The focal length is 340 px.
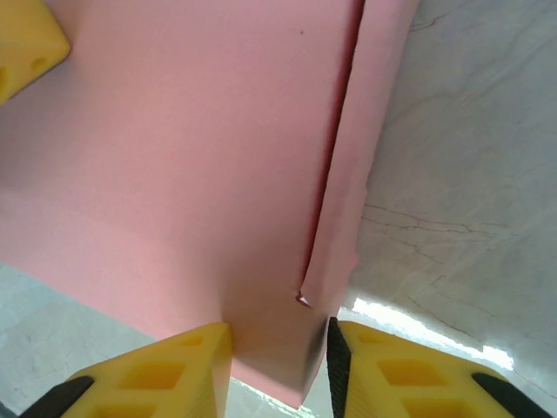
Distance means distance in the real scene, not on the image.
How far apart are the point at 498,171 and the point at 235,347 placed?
0.085 meters

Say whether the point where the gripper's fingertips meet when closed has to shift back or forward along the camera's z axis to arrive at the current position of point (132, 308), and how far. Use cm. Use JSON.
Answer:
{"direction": "forward", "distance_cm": 2.1}

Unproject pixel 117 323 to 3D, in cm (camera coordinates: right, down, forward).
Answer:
(-7.9, 5.7, 17.1)

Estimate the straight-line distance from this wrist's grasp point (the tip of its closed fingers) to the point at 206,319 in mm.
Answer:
22

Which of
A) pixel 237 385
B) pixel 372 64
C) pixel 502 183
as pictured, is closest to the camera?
pixel 372 64

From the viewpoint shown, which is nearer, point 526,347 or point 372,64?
point 372,64

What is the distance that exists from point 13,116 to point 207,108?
3.04 inches

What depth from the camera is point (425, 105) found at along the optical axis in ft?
0.301

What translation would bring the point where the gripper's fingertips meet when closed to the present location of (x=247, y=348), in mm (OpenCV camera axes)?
(-9, 4, 2)

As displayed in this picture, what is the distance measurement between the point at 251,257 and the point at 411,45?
0.070m

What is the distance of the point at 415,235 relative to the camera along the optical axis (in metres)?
0.099

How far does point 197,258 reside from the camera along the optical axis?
0.095 meters

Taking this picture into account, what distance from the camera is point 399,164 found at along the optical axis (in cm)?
9.8

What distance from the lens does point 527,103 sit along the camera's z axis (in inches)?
3.22

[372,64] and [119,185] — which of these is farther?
[119,185]

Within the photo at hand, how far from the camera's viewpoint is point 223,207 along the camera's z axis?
0.290 ft

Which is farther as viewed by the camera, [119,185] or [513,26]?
[119,185]

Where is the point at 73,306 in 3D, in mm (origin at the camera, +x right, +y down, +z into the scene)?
(-110, 52, 185)

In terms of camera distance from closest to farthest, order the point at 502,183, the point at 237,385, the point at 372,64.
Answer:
the point at 372,64, the point at 502,183, the point at 237,385

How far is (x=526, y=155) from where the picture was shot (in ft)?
0.275

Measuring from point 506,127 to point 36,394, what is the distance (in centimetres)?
29.3

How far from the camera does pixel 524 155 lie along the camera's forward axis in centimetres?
8.4

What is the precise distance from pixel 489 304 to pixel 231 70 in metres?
0.092

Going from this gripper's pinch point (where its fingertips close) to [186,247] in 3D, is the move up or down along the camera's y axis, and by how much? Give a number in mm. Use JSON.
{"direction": "up", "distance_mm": 25}

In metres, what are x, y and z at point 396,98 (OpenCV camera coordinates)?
(0.034, -0.031, 0.094)

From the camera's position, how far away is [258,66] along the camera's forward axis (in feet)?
0.248

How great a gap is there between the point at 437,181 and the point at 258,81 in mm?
56
